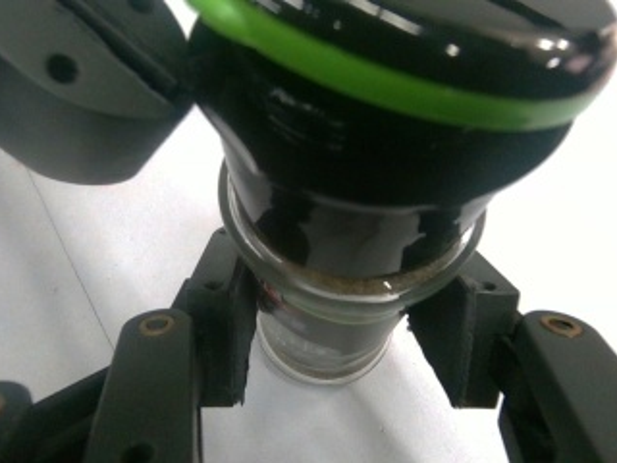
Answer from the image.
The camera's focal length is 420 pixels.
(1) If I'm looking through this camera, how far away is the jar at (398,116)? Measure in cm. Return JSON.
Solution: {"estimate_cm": 3.7}
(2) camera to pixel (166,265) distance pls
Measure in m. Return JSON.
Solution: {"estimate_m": 0.142}
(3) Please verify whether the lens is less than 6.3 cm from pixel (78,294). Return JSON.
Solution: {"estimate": false}
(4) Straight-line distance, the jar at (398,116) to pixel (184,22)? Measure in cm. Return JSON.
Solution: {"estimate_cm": 20.7}
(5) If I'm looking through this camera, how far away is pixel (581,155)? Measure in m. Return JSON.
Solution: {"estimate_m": 0.171}
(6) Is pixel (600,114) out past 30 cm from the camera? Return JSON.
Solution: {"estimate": false}
